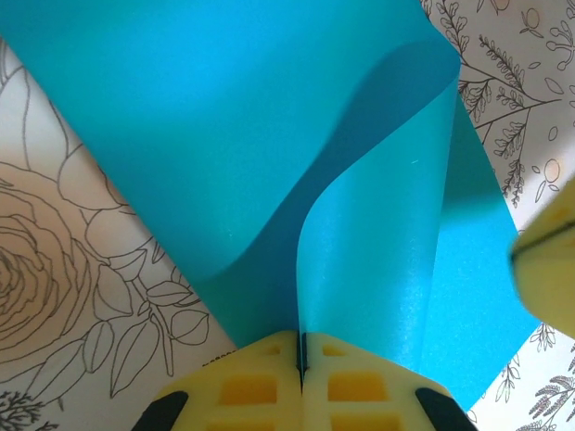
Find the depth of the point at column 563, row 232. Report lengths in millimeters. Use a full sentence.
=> The range from the camera to the point at column 563, row 232 is 74 millimetres.
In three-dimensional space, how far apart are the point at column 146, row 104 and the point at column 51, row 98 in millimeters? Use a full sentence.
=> The distance separating the point at column 146, row 104 and the point at column 51, row 98 is roughly 17 millimetres.
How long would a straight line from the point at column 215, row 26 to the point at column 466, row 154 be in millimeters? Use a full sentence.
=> Measured in 3D, the distance from the point at column 215, row 26 to the point at column 466, row 154 is 85 millimetres.
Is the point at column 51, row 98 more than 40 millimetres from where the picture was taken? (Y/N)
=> Y
